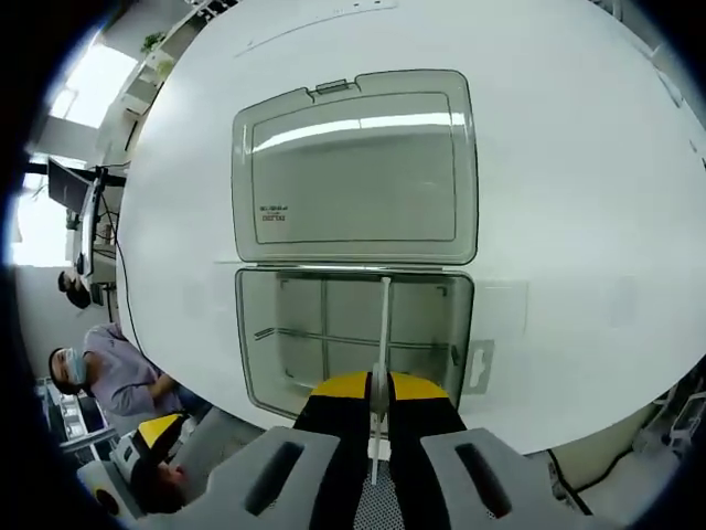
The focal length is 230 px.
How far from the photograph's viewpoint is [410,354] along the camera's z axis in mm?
172

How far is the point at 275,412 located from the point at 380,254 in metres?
0.150

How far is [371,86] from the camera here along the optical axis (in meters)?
0.109

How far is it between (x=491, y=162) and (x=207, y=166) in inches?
12.68

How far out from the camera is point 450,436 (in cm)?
5.7

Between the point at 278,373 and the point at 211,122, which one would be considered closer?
the point at 278,373

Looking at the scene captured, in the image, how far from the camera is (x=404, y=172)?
127 millimetres

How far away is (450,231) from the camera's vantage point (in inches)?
5.10

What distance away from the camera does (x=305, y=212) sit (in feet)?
0.484

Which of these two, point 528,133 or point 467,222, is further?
point 528,133

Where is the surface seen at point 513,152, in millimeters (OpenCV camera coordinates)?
(120, -97, 152)

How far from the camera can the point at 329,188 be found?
140 mm

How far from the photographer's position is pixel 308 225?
0.149 m

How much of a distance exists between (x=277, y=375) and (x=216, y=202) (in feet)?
0.665

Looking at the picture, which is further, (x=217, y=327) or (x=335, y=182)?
(x=217, y=327)

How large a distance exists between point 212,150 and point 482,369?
369mm

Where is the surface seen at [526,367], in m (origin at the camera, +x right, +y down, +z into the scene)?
(0.131, 0.084, 0.151)
